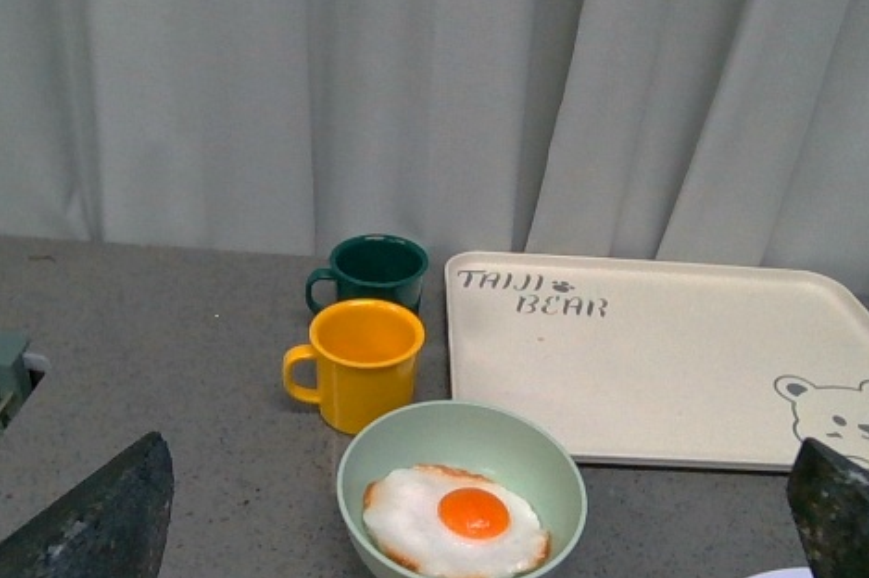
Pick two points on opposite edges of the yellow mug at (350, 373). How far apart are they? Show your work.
Actual size: about 9.1 cm
Edge pixels: (321, 412), (402, 308)
Apparent size = sqrt((402 - 321)^2 + (412 - 308)^2) = 132 px
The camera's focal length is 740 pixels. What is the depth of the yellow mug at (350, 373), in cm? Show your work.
Depth = focal length * actual size / apparent size = 740 * 9.1 / 132 = 51.0 cm
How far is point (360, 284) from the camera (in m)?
0.549
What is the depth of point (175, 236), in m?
0.723
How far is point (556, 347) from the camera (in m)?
0.614
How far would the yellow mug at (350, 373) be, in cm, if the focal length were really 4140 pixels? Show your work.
Depth = focal length * actual size / apparent size = 4140 * 9.1 / 132 = 285.4 cm
